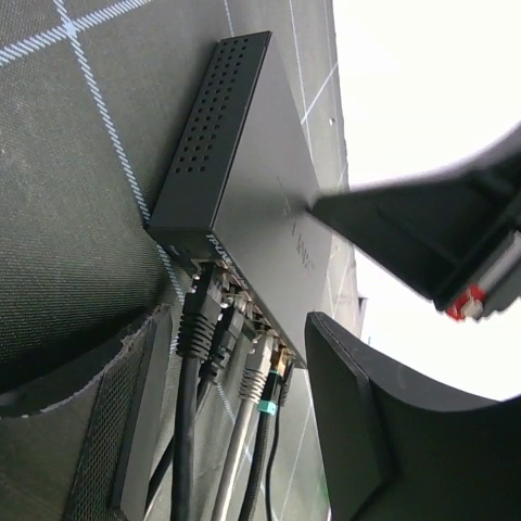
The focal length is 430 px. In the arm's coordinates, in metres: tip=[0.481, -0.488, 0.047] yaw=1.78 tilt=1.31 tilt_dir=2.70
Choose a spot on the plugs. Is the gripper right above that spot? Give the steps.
Plugs: pixel (206, 314)
Spot straight below the gripper: (212, 313)
Offset right in the image ≈ -0.003 m
Offset up in the image ≈ 0.001 m
Image right, in the arm's axes = (cos(yaw), sin(yaw)) = (cos(1.78), sin(1.78)) = (-0.208, 0.978)
Image up, in the arm's axes = (-sin(yaw), cos(yaw)) = (-0.978, -0.208)
Move = offset right × image right + offset up × image up = -0.003 × (-0.208, 0.978) + 0.001 × (-0.978, -0.208) = (0.000, -0.003) m
Target = tip + move = (0.481, -0.488) + (0.000, -0.003) = (0.481, -0.491) m
Length of the move = √(0.000² + (-0.003)²) = 0.003 m
Lined up (within 0.02 m)? 0.003 < 0.02, so yes
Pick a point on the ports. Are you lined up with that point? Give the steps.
Ports: pixel (233, 284)
Spot straight below the gripper: (212, 313)
Offset right in the image ≈ 0.014 m
Offset up in the image ≈ 0.010 m
Image right, in the arm's axes = (cos(yaw), sin(yaw)) = (cos(1.78), sin(1.78)) = (-0.208, 0.978)
Image up, in the arm's axes = (-sin(yaw), cos(yaw)) = (-0.978, -0.208)
Move = offset right × image right + offset up × image up = 0.014 × (-0.208, 0.978) + 0.010 × (-0.978, -0.208) = (-0.013, 0.012) m
Target = tip + move = (0.481, -0.488) + (-0.013, 0.012) = (0.468, -0.476) m
Length of the move = √((-0.013)² + 0.012²) = 0.018 m
Lined up (within 0.02 m)? 0.018 < 0.02, so yes
